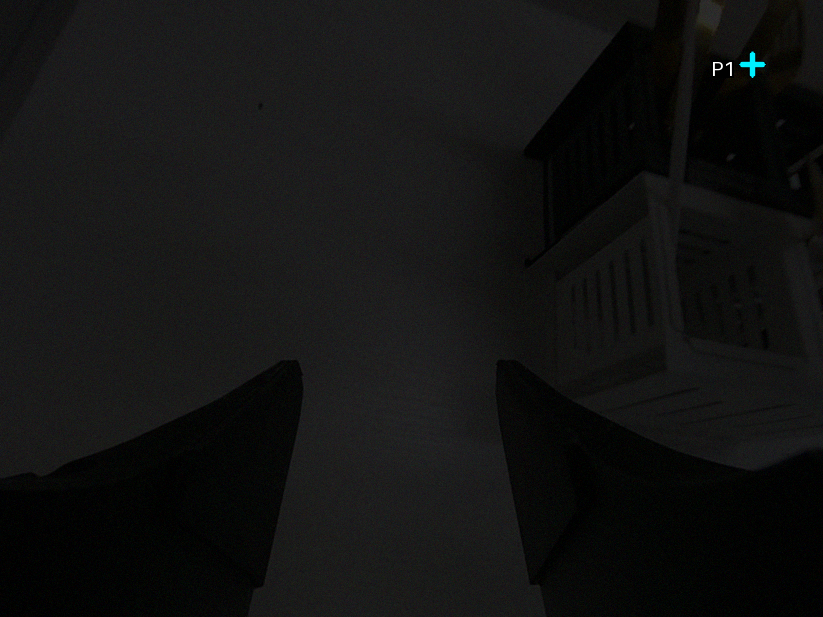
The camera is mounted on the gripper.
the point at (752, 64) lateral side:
right
